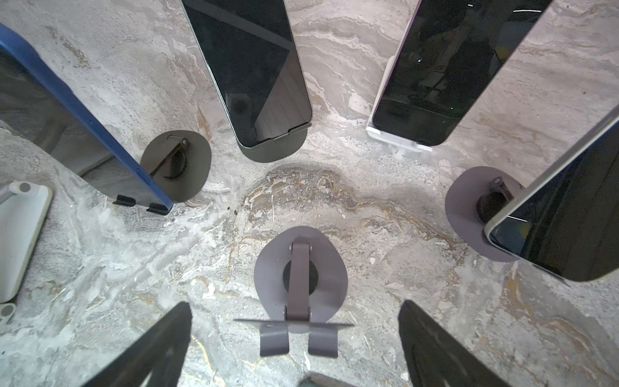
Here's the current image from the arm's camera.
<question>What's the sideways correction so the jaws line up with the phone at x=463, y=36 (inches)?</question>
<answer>Close to 4.8 inches to the right.</answer>
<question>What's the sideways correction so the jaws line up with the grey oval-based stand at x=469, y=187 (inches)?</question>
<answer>Close to 7.1 inches to the right.</answer>
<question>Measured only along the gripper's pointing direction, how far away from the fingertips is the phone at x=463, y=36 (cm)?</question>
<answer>I'd say 11.7 centimeters.</answer>
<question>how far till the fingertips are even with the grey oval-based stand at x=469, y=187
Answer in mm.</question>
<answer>131 millimeters.</answer>
